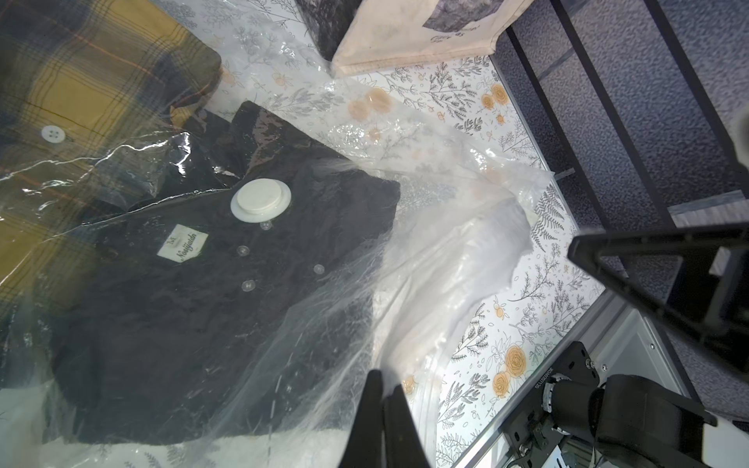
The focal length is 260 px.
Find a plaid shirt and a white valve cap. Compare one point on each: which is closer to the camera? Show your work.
Plaid shirt: at (80, 80), depth ≈ 21.3 cm
White valve cap: at (260, 199), depth ≈ 26.4 cm
Depths: 21.3 < 26.4
Answer: plaid shirt
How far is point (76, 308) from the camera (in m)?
0.190
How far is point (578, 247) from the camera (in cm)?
15.5
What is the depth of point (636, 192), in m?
0.463
